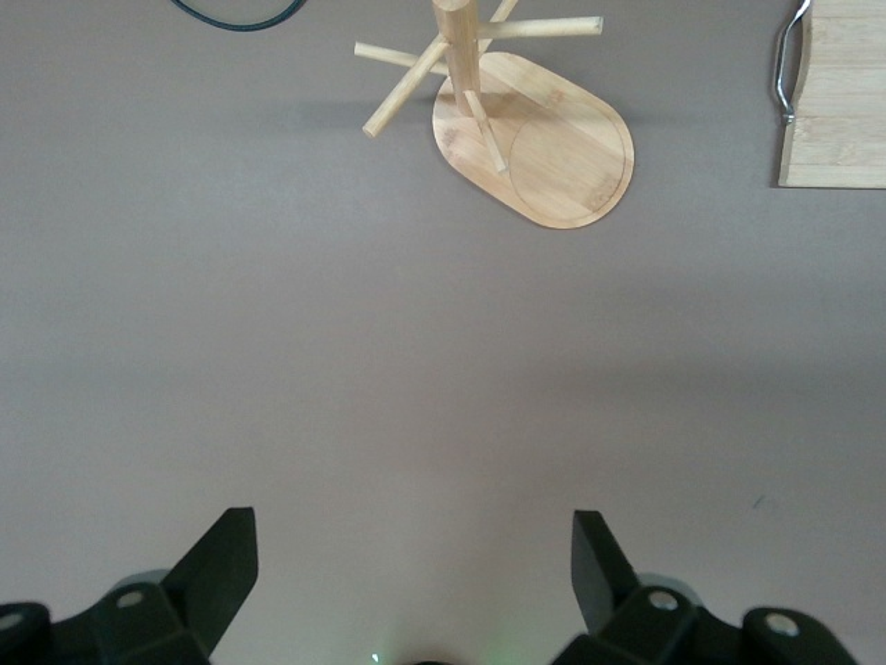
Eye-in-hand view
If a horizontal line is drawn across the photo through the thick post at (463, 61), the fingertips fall below it.
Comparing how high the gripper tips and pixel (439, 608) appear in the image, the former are higher.
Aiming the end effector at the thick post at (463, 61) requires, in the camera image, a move up.
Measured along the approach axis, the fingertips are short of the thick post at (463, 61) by 22 cm.
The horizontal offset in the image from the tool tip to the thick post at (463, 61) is 2 cm to the right.
